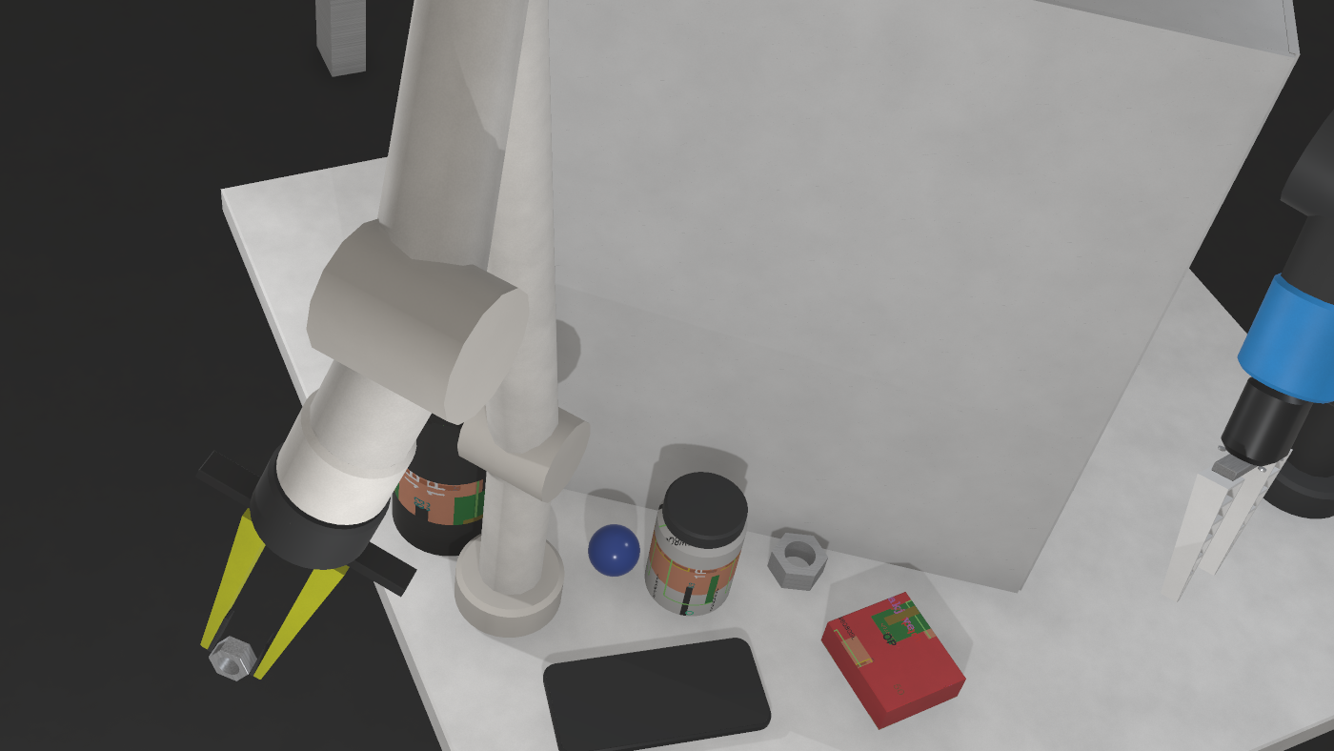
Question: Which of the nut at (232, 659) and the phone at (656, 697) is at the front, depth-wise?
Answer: The nut

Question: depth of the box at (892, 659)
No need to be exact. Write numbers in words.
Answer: Forty-seven inches

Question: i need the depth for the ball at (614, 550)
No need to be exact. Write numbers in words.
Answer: Forty-eight inches

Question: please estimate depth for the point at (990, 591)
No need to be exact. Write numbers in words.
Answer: Fifty-one inches

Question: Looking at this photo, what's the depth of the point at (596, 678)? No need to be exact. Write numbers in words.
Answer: Forty-six inches

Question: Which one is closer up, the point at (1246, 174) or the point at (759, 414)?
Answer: The point at (759, 414)

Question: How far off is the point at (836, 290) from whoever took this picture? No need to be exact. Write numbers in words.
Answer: Forty-three inches

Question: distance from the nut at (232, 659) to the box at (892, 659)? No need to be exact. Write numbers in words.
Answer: Twenty-one inches

